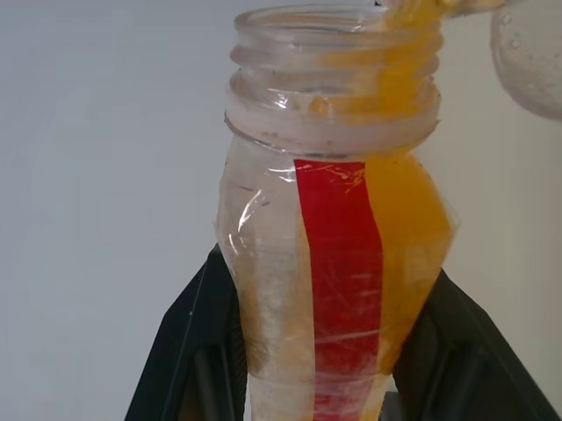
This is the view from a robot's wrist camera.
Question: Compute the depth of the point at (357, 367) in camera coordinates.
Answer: Its depth is about 68 millimetres.

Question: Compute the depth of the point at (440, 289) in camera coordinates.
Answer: Its depth is about 64 millimetres.

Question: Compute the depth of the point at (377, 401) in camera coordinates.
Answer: Its depth is about 75 millimetres.

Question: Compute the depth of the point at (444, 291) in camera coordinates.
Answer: Its depth is about 64 millimetres.

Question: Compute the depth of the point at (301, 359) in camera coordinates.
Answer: Its depth is about 68 millimetres.

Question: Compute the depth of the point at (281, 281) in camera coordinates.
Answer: Its depth is about 62 millimetres.

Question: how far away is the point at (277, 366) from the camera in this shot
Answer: 70 millimetres or so.

